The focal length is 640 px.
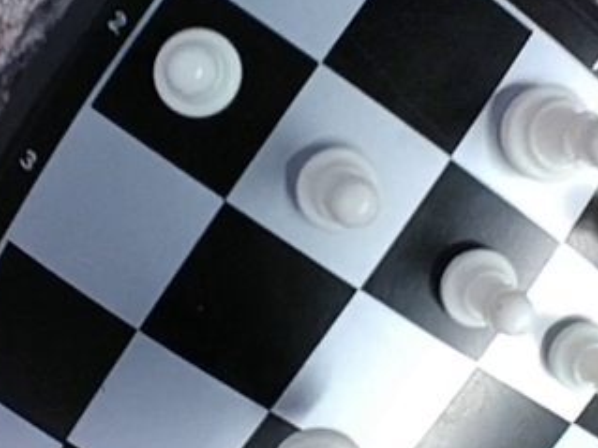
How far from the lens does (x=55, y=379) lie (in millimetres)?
125

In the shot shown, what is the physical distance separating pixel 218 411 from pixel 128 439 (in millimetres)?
21

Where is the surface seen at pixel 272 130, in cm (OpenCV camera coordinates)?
(-0.5, -1.8, 12.0)

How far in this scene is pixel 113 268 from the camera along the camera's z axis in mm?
122

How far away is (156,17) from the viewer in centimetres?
11.4

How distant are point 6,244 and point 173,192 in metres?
0.036

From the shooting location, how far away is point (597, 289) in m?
0.132

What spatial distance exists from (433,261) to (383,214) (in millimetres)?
14

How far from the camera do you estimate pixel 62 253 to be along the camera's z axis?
4.76 inches

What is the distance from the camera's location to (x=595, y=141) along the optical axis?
0.096m

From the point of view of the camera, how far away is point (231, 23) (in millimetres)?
116

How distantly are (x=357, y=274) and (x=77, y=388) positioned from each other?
0.062m

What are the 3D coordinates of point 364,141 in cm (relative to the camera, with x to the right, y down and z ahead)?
(1.3, -1.6, 12.2)

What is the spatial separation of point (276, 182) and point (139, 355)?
0.146 feet

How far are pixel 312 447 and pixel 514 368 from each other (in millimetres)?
51

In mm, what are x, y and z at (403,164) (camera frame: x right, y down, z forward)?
(20, -12, 123)

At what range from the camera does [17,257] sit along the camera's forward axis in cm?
12.0

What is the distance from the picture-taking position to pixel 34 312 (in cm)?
12.3
